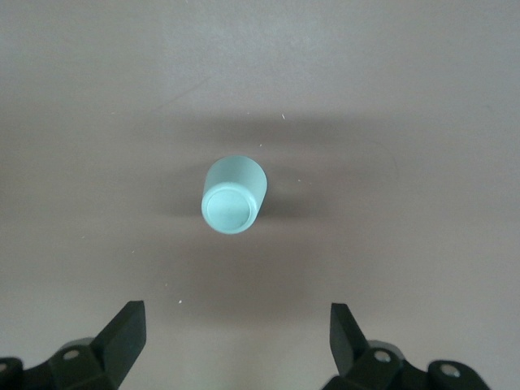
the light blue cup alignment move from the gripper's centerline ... Left: 1.3cm / up: 5.2cm.
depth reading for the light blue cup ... 30.6cm.
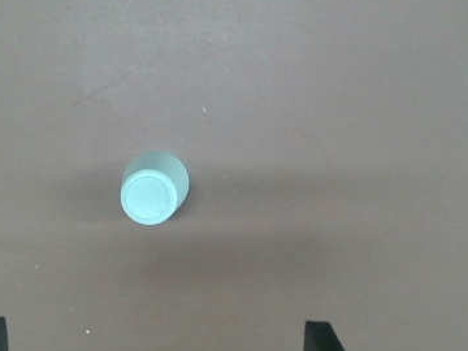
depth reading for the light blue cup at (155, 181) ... 49.0cm.
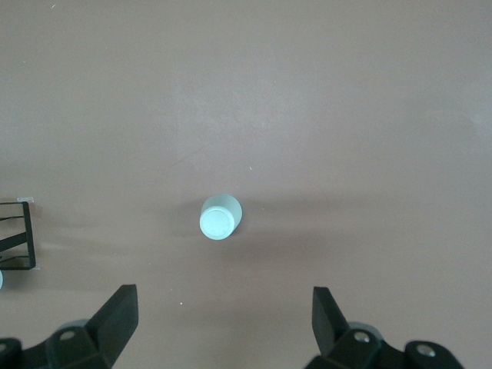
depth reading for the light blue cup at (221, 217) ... 47.5cm.
